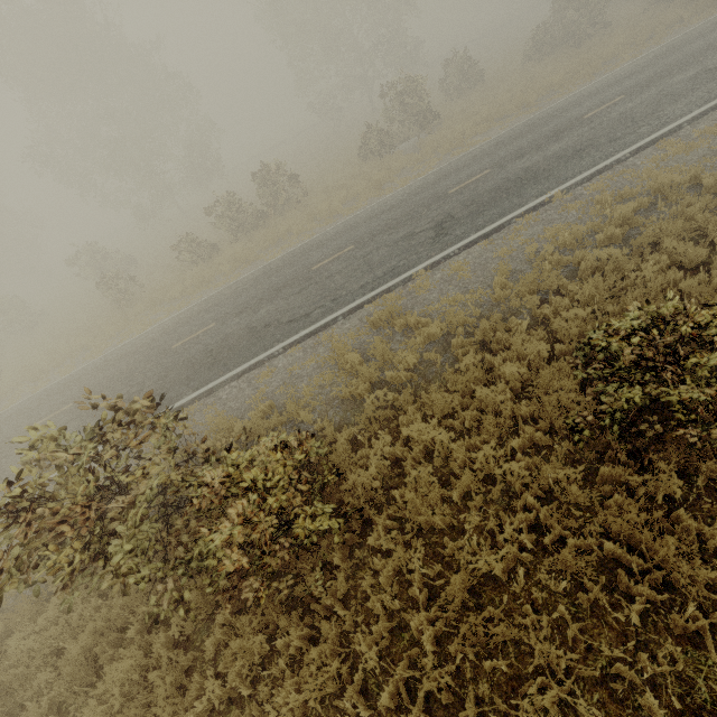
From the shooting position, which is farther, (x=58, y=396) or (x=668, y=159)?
(x=58, y=396)

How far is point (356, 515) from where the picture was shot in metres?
5.43

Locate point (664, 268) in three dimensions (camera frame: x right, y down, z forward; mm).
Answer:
(5929, -1745, 6938)

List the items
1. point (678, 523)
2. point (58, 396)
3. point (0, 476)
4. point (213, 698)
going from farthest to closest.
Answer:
point (58, 396)
point (0, 476)
point (213, 698)
point (678, 523)

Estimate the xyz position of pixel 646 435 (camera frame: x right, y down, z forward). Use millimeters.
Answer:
(3382, 900, 4203)

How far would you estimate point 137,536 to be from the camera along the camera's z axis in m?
4.81

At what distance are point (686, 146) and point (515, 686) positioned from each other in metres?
13.1

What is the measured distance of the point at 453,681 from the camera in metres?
4.07

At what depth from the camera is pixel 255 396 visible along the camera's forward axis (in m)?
9.04

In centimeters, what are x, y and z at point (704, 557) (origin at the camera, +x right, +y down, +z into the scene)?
(386, 222, 400)

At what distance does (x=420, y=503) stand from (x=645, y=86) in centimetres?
1756

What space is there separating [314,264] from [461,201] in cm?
566

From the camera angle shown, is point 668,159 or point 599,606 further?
point 668,159

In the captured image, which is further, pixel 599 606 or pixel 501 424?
pixel 501 424

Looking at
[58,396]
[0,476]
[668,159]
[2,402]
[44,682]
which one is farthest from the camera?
[2,402]

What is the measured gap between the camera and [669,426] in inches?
169

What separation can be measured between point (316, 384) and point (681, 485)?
653cm

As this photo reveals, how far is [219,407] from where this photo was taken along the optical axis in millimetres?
9594

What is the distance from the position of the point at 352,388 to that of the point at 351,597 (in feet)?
12.6

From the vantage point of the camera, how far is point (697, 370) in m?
3.74

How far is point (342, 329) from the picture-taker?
9.95m

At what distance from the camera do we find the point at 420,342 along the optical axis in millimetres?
7988
